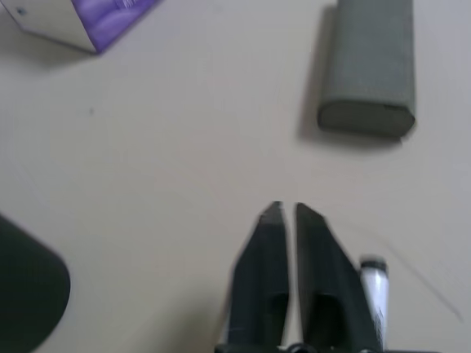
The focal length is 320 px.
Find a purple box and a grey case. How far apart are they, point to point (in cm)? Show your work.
Purple box: at (87, 24), depth ≈ 25.2 cm
Grey case: at (368, 90), depth ≈ 21.1 cm
Difference in the image plane ≈ 21.7 cm
Depth difference = 25.2 − 21.1 = 4.1 cm
Distance = √(difference in the image plane² + depth difference²) = √(21.7² + 4.1²) = 22.1 cm
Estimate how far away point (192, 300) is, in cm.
17.9
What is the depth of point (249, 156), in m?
0.225
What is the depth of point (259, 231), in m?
0.107
